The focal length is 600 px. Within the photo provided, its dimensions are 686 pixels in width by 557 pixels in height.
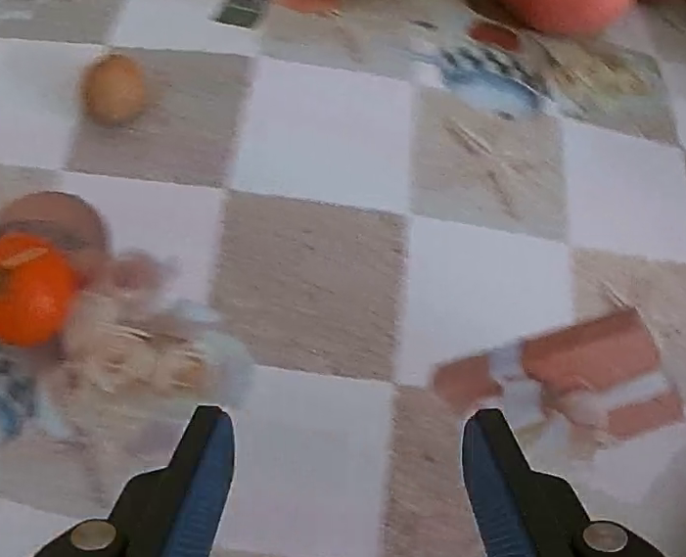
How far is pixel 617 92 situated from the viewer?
0.851 feet

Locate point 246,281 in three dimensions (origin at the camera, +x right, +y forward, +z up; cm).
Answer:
(-3.3, 20.6, -0.1)

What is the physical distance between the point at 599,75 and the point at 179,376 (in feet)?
0.76

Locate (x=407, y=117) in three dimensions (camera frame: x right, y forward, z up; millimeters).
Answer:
(26, 235, 64)

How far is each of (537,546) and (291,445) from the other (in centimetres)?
12.3

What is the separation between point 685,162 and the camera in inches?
9.87

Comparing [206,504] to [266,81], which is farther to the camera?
[266,81]

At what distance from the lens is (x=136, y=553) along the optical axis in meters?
0.07

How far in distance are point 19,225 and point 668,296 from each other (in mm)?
260

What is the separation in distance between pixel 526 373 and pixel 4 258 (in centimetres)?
18.0

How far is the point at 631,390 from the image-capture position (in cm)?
20.9

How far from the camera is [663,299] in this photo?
0.22 meters

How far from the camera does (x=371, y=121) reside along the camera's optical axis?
0.23m

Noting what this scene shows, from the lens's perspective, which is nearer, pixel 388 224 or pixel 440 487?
pixel 440 487

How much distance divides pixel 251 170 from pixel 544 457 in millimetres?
149

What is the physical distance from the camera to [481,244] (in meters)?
0.22

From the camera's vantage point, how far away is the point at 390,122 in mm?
234

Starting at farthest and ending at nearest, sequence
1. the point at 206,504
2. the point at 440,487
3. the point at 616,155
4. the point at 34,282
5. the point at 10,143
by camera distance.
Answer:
the point at 616,155 → the point at 10,143 → the point at 440,487 → the point at 34,282 → the point at 206,504

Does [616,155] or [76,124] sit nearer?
[76,124]

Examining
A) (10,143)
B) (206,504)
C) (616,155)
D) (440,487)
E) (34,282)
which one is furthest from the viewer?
(616,155)

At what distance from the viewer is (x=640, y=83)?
26.5cm

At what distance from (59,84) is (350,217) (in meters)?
0.14

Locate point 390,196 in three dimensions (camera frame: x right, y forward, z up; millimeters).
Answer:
(18, 222, 31)
